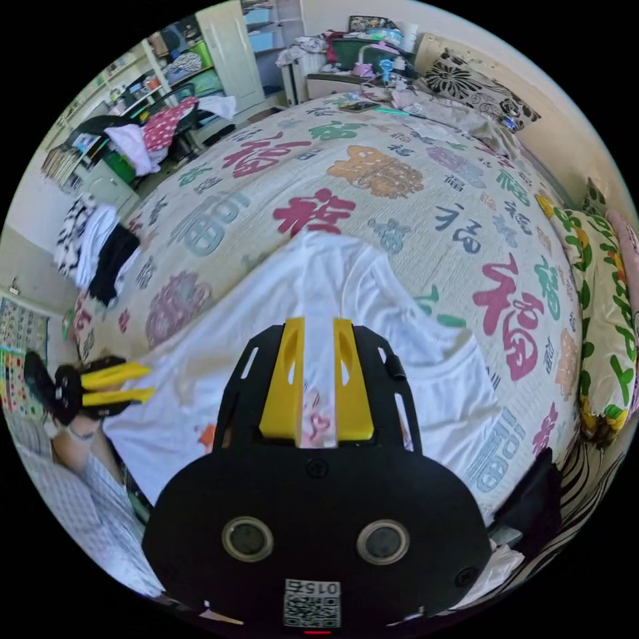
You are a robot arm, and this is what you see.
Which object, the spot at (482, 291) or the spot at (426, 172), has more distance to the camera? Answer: the spot at (426, 172)
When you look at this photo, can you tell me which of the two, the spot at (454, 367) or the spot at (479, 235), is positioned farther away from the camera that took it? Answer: the spot at (479, 235)
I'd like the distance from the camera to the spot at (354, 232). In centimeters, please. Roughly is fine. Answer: roughly 27 cm
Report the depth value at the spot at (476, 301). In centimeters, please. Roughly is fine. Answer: roughly 24 cm
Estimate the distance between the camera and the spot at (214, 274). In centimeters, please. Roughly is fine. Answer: roughly 27 cm
